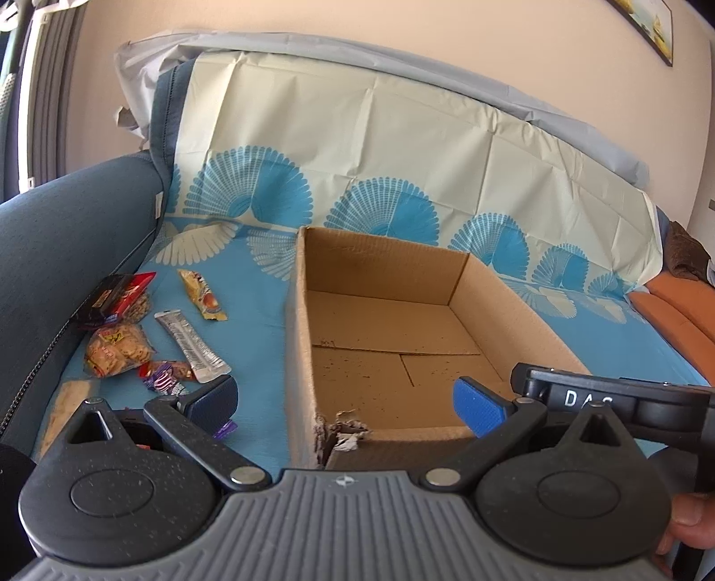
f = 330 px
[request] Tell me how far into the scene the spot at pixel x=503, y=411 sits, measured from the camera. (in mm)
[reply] approx. 93 millimetres
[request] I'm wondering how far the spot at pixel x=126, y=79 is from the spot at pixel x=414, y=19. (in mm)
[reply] approx. 757 millimetres
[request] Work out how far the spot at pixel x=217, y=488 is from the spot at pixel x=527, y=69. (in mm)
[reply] approx. 1170 millimetres
